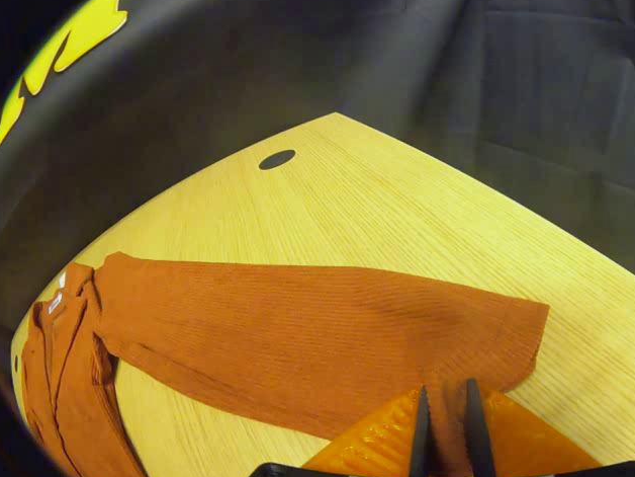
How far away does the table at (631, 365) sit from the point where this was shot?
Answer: Roughly 0.087 m.
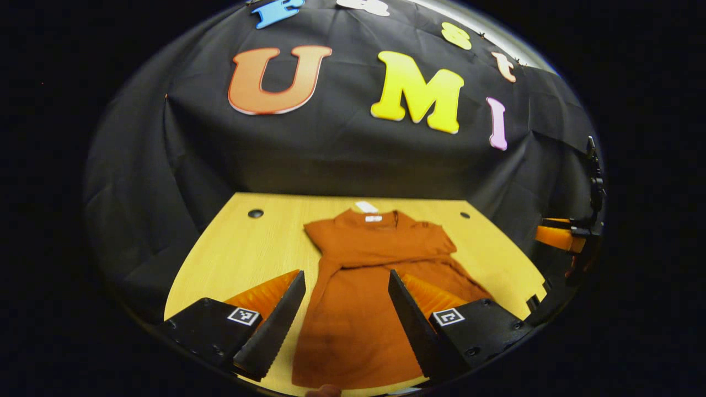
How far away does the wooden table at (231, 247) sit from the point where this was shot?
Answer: Roughly 0.358 m.
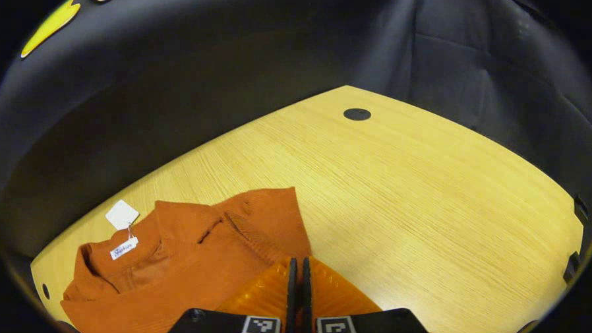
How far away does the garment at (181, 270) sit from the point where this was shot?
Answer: Roughly 0.168 m.
